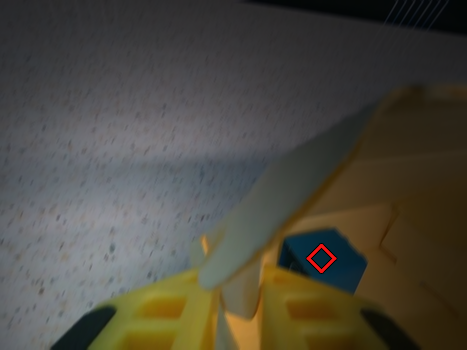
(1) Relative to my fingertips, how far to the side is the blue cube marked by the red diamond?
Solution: Right: 4.8 centimeters
